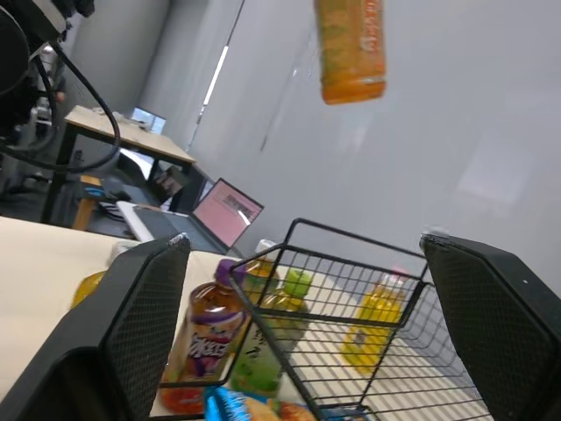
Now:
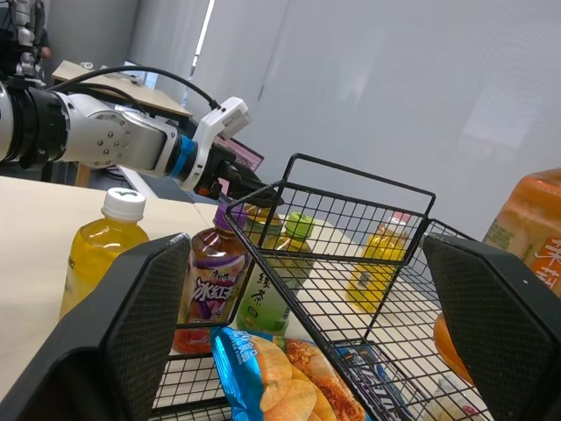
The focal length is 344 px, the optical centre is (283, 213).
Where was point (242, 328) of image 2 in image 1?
[235, 388]
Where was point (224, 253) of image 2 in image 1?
[222, 309]
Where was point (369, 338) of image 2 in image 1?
[364, 403]
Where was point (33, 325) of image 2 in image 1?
hidden
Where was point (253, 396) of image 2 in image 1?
out of view
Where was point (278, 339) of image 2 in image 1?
[272, 403]
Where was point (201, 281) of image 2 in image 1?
[197, 337]
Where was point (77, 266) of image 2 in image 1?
hidden
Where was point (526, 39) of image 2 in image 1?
[513, 110]
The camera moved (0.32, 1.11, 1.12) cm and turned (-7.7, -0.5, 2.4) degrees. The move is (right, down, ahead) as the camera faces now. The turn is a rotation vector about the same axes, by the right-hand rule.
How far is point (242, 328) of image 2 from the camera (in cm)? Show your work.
In image 1: (235, 388)
Lens distortion: small
With the camera's turn undone = (235, 388) rotated by (7.7, 0.5, -2.4) degrees = (247, 335)
Shift in y = 335 - 328 = 7 px, too small to triangulate
Depth by eye ≈ 38.3 cm
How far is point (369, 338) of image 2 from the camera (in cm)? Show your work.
In image 1: (364, 403)
Lens distortion: small
With the camera's turn undone = (364, 403) rotated by (7.7, 0.5, -2.4) degrees = (369, 344)
Shift in y = 344 - 338 = 6 px, too small to triangulate
Depth by eye ≈ 46.8 cm
